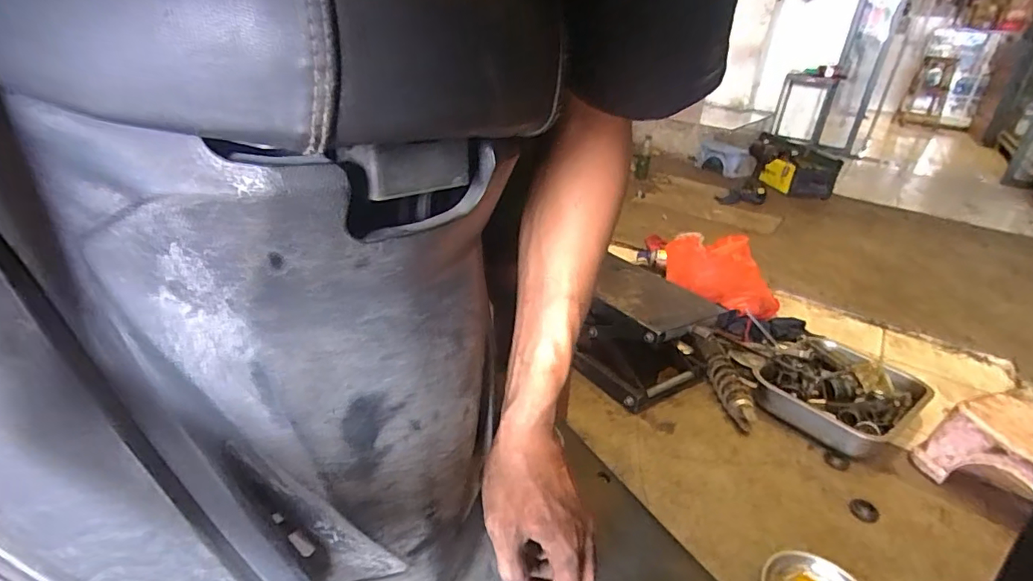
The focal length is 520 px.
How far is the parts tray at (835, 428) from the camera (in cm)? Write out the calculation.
Endpoints: (752, 368), (895, 439)
True size ~ 33.0 cm
Size in pixels = sqrt((895 - 752)**2 + (439 - 368)**2) = 160 px
Distance = focal length * true size / size in pixels = 520 * 33.0 / 160 = 107.2 cm
